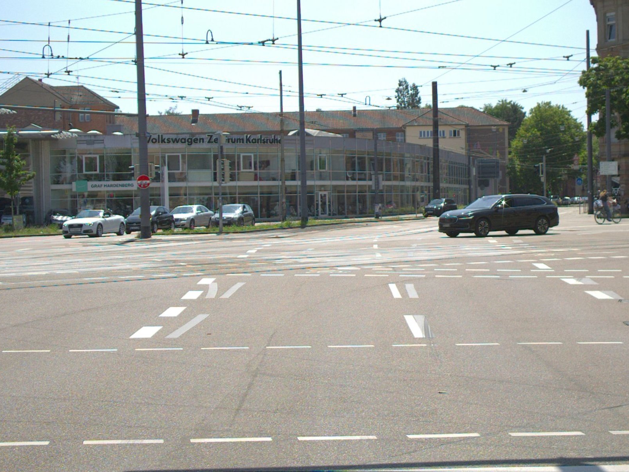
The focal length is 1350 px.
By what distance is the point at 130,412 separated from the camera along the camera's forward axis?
10.0 m

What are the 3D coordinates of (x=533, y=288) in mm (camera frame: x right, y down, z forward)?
(3814, 905, 23466)

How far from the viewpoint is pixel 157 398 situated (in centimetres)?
1085

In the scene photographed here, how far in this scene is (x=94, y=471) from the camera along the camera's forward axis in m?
7.87

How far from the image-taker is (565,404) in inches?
408

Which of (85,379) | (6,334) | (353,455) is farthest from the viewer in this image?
(6,334)

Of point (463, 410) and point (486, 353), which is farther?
point (486, 353)

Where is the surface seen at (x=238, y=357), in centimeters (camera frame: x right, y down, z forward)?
(-77, 124, 1382)

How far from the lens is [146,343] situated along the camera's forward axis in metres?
15.2

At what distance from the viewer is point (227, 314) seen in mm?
18982

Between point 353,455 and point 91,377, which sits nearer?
point 353,455

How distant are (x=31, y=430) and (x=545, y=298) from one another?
1380cm

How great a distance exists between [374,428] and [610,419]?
174cm

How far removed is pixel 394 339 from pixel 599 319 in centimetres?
392

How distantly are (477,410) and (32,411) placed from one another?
3.35 m

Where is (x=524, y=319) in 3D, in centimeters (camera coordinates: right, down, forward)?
(286, 113, 1835)

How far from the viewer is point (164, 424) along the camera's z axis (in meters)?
9.30

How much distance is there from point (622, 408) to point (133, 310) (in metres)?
10.7

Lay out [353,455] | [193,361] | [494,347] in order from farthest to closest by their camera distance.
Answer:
[494,347], [193,361], [353,455]

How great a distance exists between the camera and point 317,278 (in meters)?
25.8

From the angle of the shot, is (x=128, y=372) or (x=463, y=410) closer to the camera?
(x=463, y=410)

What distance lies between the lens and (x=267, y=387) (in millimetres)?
11402

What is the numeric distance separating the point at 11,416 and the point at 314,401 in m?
2.36
